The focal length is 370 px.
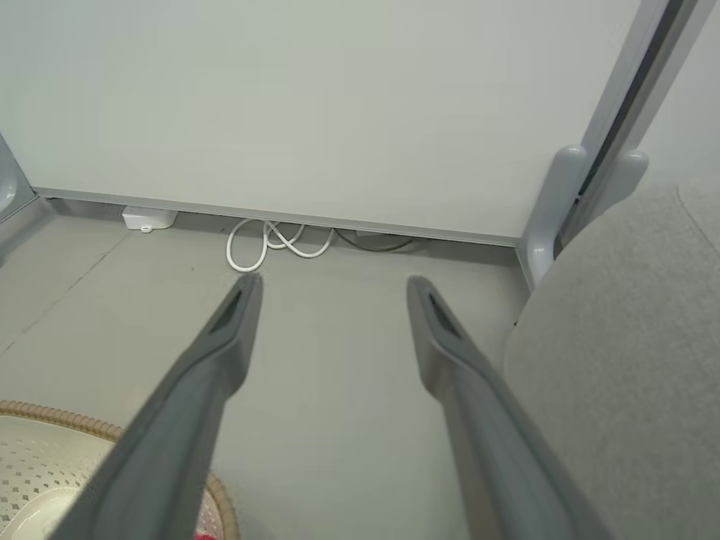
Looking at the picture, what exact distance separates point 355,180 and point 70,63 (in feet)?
1.50

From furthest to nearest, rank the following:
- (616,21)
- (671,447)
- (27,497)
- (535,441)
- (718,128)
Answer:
(718,128) > (616,21) > (27,497) > (671,447) > (535,441)

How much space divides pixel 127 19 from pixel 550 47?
0.54m

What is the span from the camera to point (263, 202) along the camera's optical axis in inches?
24.82

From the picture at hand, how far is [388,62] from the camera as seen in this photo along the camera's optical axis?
1.508ft

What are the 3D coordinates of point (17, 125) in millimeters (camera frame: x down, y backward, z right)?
(-253, -579, -597)

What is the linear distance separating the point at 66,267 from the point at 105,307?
149 mm

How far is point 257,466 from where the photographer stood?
1.365ft

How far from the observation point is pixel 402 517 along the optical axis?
0.39 metres

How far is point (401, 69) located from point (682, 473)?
468 mm

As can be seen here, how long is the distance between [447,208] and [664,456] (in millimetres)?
470

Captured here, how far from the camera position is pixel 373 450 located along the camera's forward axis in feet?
1.44

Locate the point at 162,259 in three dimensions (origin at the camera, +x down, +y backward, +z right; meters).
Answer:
(-0.018, -0.652, -0.365)

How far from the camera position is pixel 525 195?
56.7 centimetres

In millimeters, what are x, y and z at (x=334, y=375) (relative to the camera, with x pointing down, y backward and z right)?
(146, -508, -37)

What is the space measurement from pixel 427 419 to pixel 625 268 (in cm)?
31.4

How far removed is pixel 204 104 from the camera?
1.715 ft

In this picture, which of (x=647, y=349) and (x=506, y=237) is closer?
(x=647, y=349)

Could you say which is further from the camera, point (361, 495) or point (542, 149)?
point (542, 149)

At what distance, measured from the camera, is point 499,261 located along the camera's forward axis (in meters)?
0.70

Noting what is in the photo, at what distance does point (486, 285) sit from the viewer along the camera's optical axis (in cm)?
65.4

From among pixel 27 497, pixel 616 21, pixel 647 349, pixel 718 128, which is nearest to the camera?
pixel 647 349

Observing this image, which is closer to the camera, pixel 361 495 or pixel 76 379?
pixel 361 495
